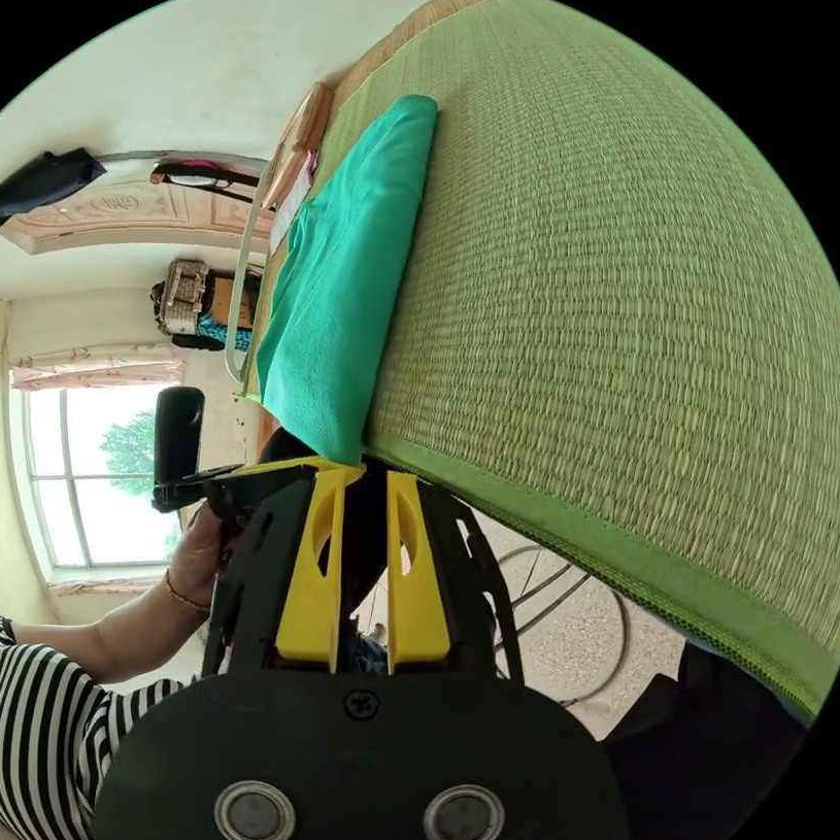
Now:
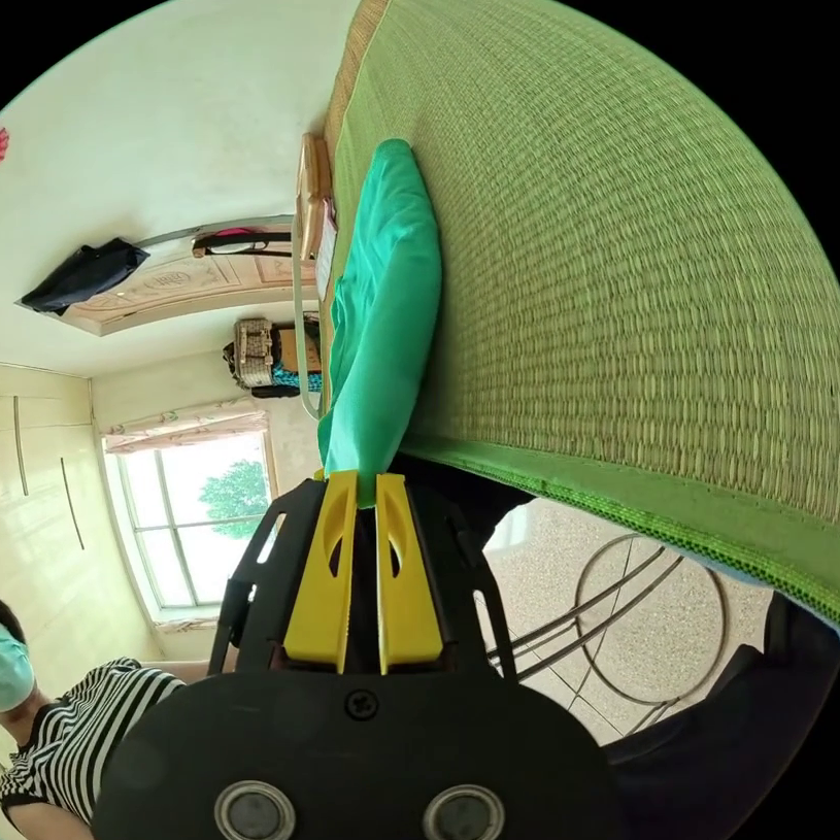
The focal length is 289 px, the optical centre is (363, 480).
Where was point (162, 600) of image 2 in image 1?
[55, 559]
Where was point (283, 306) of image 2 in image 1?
[226, 253]
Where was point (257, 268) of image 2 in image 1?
[210, 207]
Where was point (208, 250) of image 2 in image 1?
[167, 178]
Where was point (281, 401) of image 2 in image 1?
[201, 353]
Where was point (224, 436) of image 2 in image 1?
[134, 382]
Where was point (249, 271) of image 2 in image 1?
[202, 209]
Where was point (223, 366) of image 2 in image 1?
[148, 306]
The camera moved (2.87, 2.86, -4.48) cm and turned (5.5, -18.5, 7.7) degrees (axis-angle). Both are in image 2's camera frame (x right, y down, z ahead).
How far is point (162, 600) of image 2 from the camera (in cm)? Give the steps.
Match in image 1: (55, 559)
Lens distortion: too large to triangulate
Estimated depth: about 369.7 cm
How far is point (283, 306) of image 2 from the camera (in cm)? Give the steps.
Match in image 1: (226, 253)
Lens distortion: too large to triangulate
Estimated depth: about 216.3 cm
